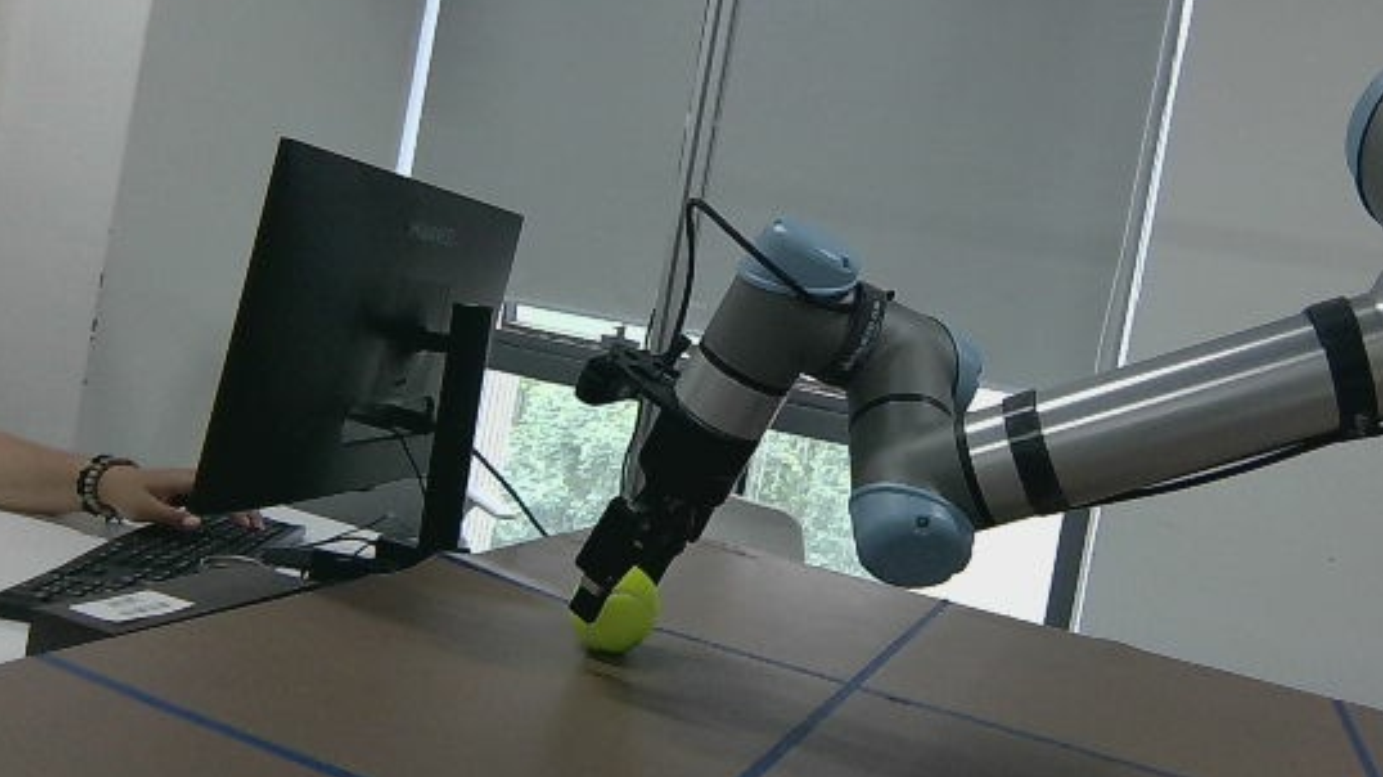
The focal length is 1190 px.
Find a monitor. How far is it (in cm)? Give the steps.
Position in the image: (350, 379)
Endpoints: (328, 498), (395, 176)
Size in pixels = √((395 - 328)² + (498 - 176)²) = 329 px
Physical size ≈ 31.3 cm
Distance from the camera = focal length × physical size / size in pixels = 1190 × 31.3 / 329 = 113.2 cm
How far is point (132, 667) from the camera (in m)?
0.708
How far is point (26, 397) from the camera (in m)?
2.044
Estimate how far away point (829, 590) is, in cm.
125.0
